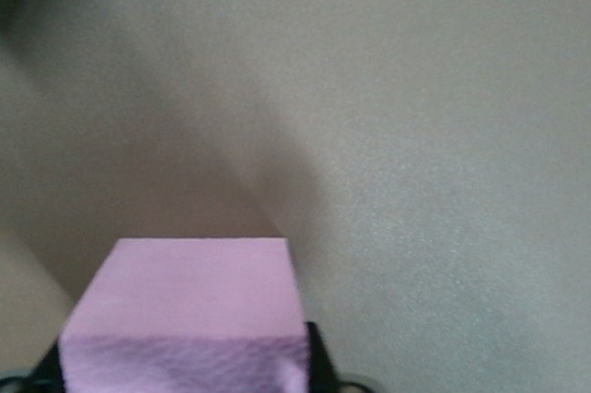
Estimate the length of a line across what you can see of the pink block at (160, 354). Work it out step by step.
Actual span ≈ 5.9 cm
Edge pixels: (61, 354), (307, 354)
Span in pixels = 307 − 61 = 246 px
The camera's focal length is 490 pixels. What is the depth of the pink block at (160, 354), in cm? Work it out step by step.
Depth = focal length × actual span / span in pixels = 490 × 5.9 / 246 = 11.8 cm
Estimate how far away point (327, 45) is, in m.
0.157
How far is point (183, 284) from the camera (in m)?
0.142
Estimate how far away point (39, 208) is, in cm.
17.5
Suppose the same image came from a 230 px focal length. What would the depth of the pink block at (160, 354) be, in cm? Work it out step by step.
Depth = focal length × actual span / span in pixels = 230 × 5.9 / 246 = 5.5 cm
